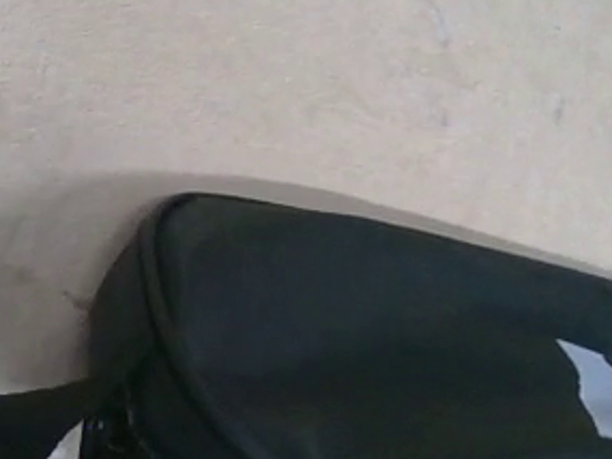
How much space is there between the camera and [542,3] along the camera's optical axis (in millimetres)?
272

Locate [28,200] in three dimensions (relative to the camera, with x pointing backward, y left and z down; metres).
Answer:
(-0.179, 0.055, -0.006)

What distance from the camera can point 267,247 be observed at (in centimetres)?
20.8

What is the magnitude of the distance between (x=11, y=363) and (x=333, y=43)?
106mm

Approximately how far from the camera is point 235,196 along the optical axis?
21.1cm

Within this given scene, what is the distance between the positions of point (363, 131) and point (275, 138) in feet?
0.088

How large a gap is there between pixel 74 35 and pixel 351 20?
7.3 centimetres

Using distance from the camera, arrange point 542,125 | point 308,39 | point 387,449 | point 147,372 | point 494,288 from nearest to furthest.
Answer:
point 147,372
point 387,449
point 308,39
point 494,288
point 542,125

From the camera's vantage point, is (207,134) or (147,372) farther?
(207,134)

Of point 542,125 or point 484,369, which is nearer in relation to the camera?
point 484,369

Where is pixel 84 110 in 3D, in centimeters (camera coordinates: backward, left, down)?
(-18.6, 4.5, -2.4)

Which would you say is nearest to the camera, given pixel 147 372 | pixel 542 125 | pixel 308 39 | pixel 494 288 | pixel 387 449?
pixel 147 372

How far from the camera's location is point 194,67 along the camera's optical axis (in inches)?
7.94

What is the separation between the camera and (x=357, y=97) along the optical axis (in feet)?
0.760

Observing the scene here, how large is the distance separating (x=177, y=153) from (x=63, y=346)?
48 mm

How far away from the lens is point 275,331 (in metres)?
0.200

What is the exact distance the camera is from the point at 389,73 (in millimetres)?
238

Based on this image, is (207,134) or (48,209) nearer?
(48,209)

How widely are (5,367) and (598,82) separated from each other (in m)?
0.194

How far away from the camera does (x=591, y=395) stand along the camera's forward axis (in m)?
0.244

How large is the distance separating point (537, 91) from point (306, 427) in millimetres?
130

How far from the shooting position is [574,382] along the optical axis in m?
0.245

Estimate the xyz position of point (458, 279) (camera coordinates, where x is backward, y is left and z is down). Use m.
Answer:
(-0.246, -0.038, 0.013)
